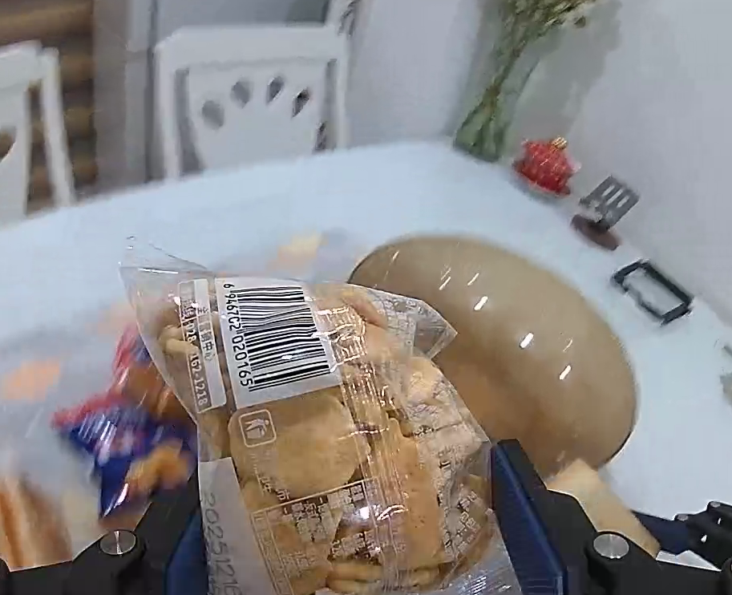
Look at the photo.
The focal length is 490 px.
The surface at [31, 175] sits 24 in from the camera.
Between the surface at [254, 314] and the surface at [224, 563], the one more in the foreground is the surface at [224, 563].
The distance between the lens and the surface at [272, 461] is 4 in.
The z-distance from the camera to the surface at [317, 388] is 4 in.
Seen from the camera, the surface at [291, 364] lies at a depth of 4 in.
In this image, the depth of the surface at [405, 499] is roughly 4 in.
